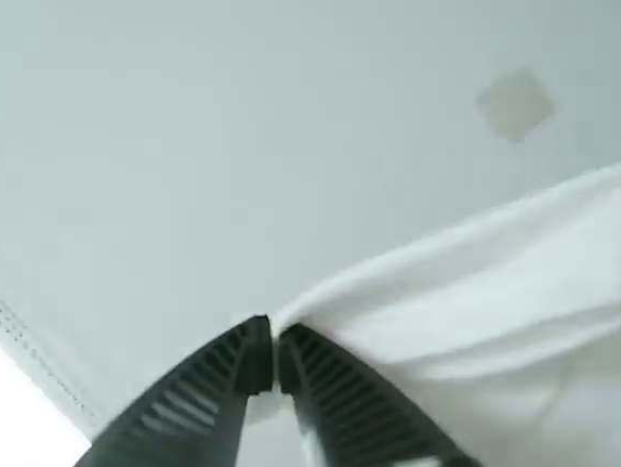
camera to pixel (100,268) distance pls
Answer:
about 54.6 centimeters
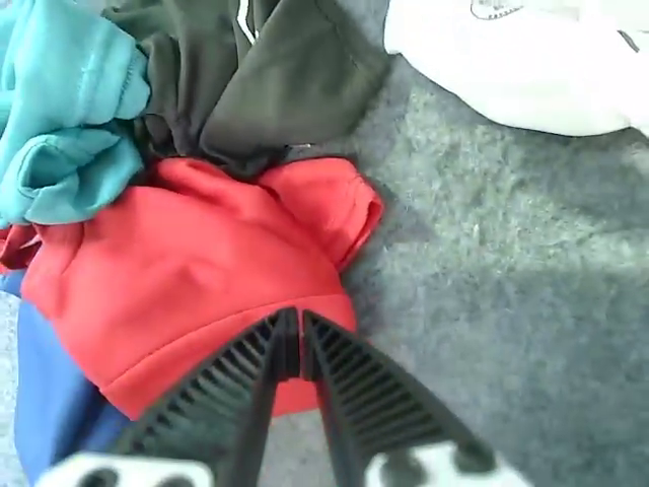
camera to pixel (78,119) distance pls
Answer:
about 23.2 centimeters
